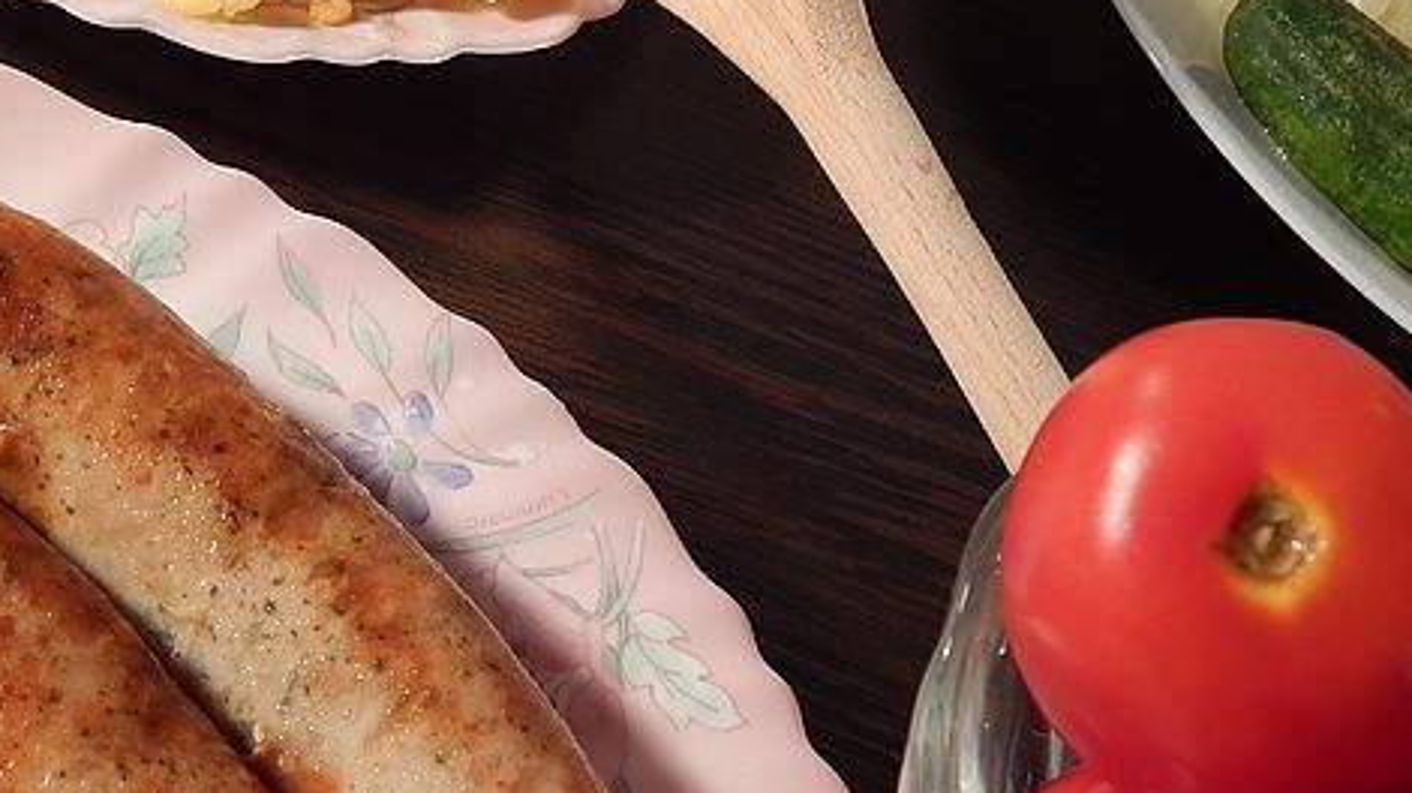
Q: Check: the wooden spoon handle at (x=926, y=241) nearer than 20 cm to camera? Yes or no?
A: No.
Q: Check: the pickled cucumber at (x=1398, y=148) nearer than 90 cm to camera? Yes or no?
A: Yes.
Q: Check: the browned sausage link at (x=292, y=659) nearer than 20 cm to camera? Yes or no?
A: No.
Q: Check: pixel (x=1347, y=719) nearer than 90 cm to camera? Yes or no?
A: Yes.
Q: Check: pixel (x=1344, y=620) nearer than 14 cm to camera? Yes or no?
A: No.
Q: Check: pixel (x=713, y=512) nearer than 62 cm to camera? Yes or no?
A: Yes.
